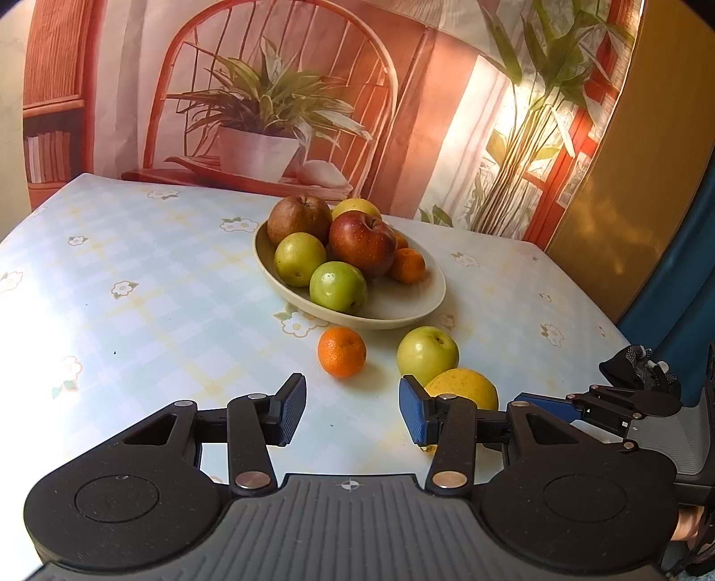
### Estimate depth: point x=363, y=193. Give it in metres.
0.590 m, roughly.

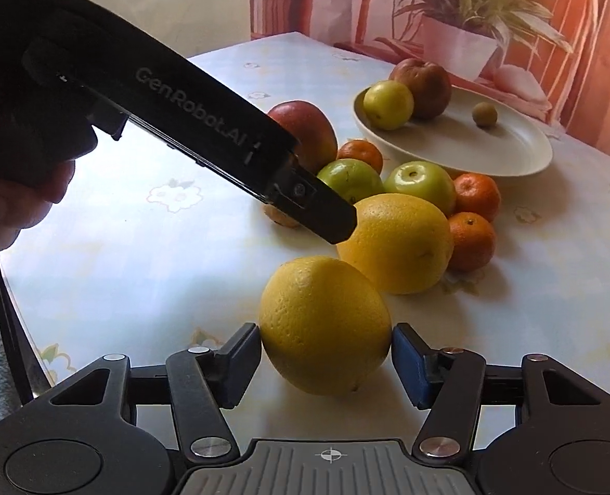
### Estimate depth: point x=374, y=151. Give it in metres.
0.276 m, roughly.

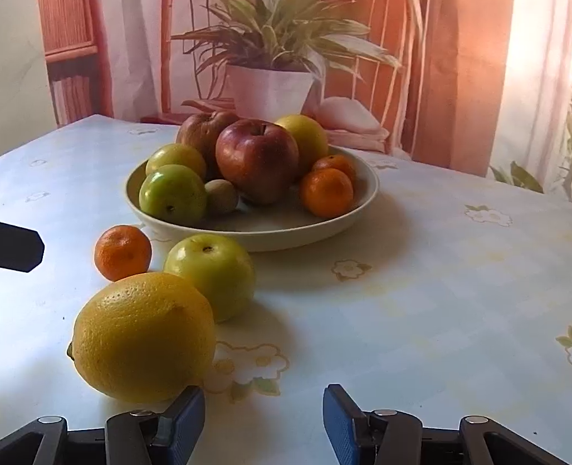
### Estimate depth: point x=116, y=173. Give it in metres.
0.397 m, roughly.

